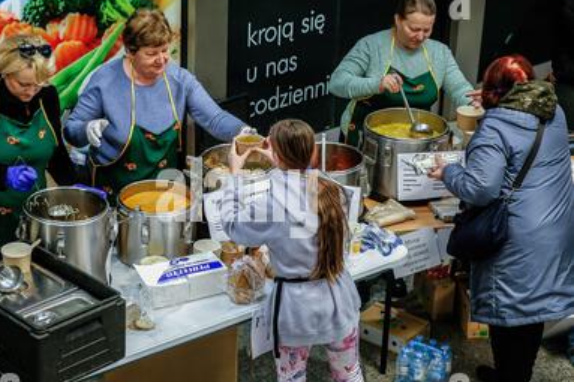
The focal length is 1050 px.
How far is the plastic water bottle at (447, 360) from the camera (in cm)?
459.4
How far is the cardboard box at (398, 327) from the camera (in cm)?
491.0
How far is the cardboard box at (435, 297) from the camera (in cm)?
510.5
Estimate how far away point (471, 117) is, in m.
4.77
